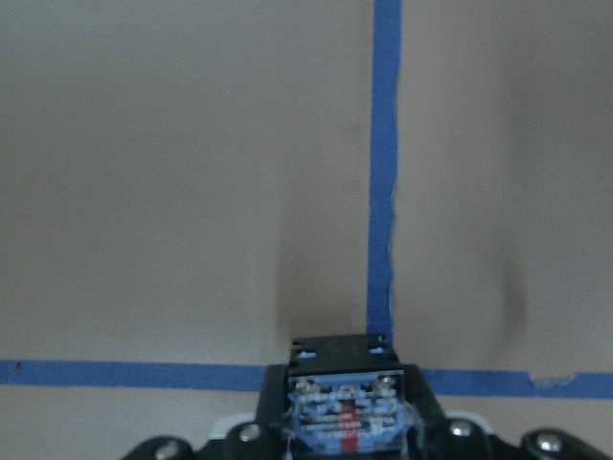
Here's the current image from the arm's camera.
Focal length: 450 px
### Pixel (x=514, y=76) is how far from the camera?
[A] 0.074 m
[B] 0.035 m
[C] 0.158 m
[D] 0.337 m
[C] 0.158 m

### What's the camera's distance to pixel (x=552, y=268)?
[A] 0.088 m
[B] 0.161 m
[B] 0.161 m

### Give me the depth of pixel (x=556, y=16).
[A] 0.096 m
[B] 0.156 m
[B] 0.156 m

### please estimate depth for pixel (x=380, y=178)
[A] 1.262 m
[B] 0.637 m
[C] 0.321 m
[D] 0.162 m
[D] 0.162 m

